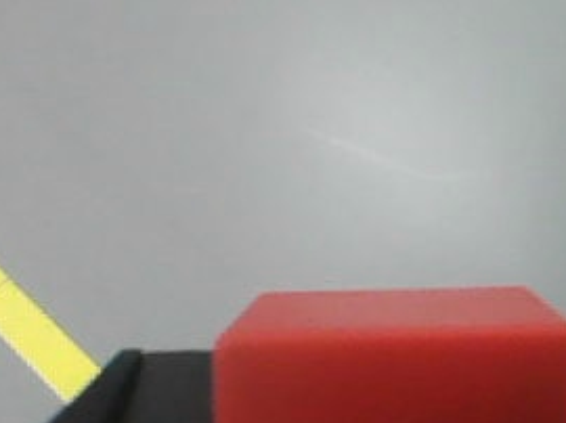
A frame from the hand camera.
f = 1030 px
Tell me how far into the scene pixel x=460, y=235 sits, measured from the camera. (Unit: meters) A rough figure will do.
It's about 1.35 m away.
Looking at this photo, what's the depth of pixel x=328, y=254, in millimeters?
The camera is 1357 mm from pixel x=328, y=254.
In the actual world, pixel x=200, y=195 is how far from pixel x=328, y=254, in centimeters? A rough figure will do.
I get 20 cm.
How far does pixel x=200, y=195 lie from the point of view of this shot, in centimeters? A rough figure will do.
Around 143 cm.
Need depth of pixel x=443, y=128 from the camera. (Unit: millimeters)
That's 1465 mm.
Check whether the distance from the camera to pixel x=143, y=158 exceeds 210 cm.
Nope
